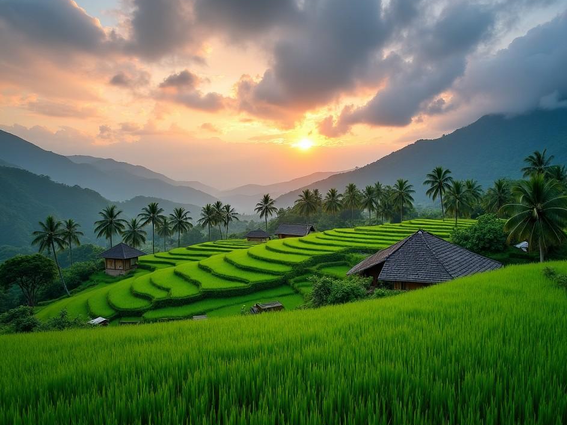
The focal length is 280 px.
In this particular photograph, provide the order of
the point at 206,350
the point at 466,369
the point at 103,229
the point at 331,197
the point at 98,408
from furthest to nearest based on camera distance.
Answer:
the point at 331,197 > the point at 103,229 > the point at 206,350 > the point at 466,369 > the point at 98,408

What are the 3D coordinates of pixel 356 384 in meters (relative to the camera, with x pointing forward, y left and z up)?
(2.96, -0.78, -1.84)

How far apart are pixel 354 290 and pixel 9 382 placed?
13.9 meters

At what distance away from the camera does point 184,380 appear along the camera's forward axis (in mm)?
3362

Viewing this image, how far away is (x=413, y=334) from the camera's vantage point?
484 cm

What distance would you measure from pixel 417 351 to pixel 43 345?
25.9ft

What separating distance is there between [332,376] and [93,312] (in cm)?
3033

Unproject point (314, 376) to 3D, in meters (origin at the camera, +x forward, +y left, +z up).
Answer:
(3.22, -0.36, -1.90)

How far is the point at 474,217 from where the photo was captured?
2343 inches

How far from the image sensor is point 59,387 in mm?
3547

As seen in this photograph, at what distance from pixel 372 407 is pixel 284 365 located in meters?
1.47

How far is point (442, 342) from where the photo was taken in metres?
4.27

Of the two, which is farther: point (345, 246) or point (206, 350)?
point (345, 246)

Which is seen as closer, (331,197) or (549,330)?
(549,330)

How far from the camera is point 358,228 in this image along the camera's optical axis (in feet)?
165

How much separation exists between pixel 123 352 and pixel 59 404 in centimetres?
231

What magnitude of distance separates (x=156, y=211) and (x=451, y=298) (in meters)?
56.6

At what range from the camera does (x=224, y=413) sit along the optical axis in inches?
97.0

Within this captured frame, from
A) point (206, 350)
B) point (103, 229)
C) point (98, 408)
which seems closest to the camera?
point (98, 408)

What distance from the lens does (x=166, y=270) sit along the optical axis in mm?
36072

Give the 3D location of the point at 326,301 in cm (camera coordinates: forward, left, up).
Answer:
(1561, -244, -502)

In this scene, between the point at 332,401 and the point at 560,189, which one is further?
the point at 560,189

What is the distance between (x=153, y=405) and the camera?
9.19ft
